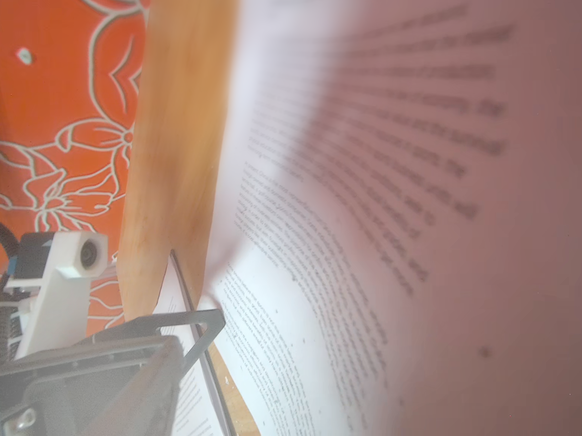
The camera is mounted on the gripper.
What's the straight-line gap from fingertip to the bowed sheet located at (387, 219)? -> 0.065m
